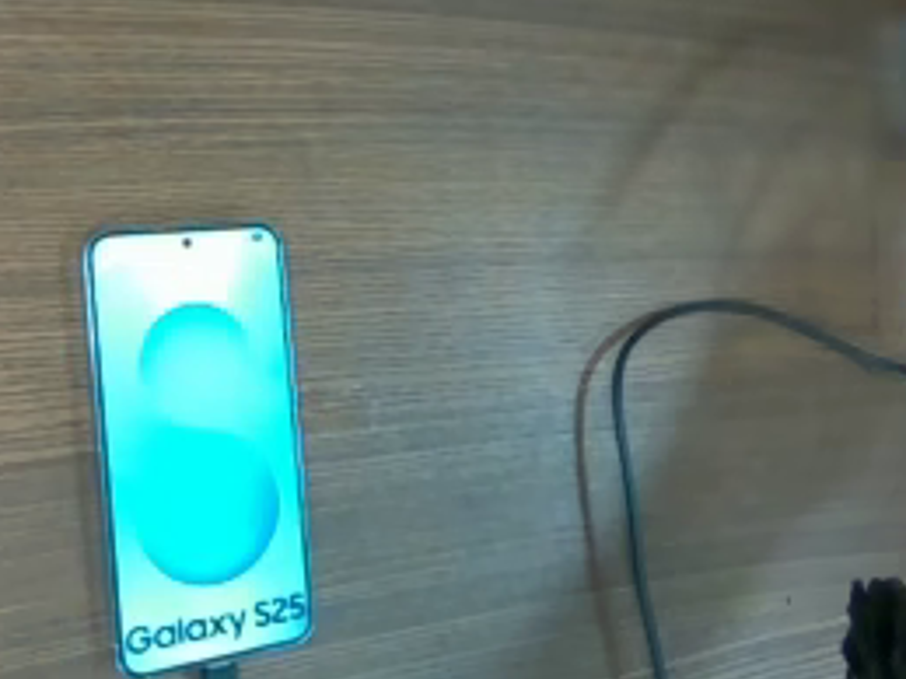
the phone aperture needed - 6.9 cm.
the phone long side - 14.3 cm.
